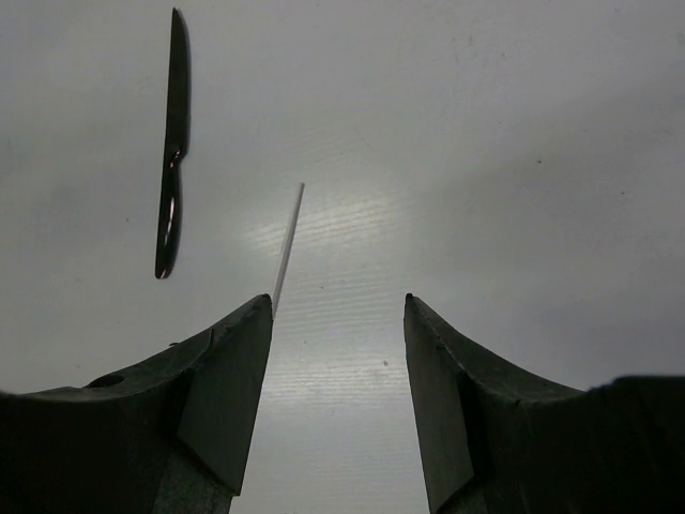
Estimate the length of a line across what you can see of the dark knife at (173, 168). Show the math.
Real size: about 20.3 cm
Edge pixels: (166, 276), (183, 22)
Size in pixels = sqrt((183 - 166)^2 + (276 - 22)^2) = 255 px
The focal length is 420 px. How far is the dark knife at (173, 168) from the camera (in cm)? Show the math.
Distance from the camera = focal length * real size / size in pixels = 420 * 20.3 / 255 = 33.4 cm
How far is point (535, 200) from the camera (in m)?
0.254
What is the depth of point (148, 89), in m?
0.343
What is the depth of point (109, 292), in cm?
36.0
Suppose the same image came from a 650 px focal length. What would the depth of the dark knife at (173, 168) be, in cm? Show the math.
Distance from the camera = focal length * real size / size in pixels = 650 * 20.3 / 255 = 51.7 cm
